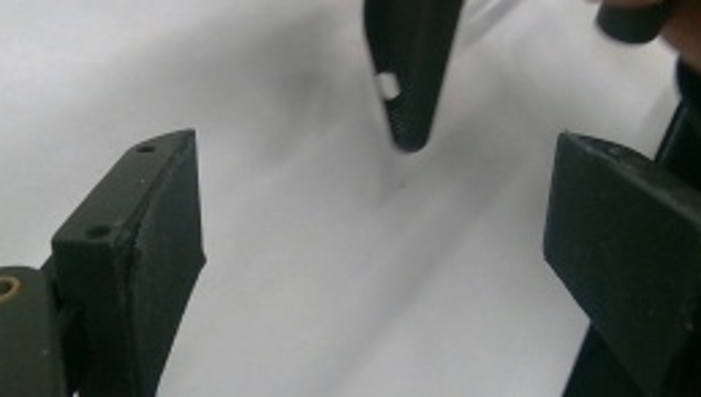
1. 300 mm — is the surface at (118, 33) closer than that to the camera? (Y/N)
Y
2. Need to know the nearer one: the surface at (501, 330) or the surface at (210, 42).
surface at (210, 42)
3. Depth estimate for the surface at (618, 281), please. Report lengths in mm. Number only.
91
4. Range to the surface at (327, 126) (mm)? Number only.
244
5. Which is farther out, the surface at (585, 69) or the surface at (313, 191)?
surface at (585, 69)
